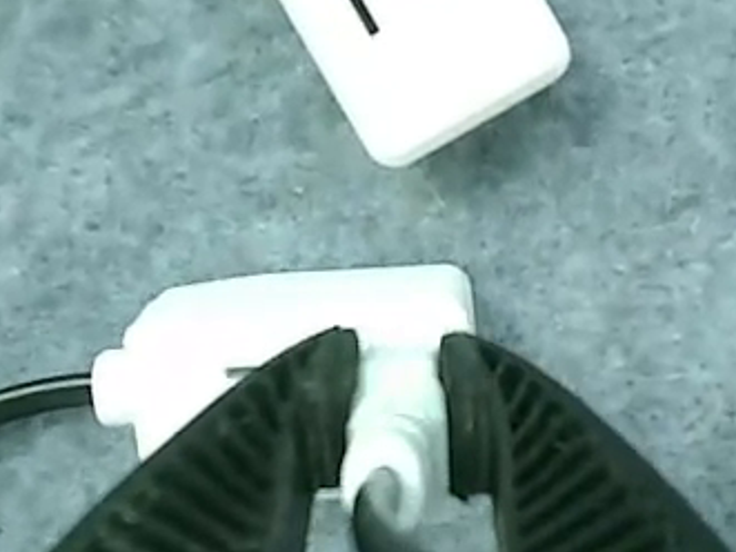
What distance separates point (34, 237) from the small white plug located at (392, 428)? Looks like 4.8 centimeters.
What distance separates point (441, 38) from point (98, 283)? Looks like 5.6 centimeters.
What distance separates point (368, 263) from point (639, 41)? Looks like 4.0 centimeters.
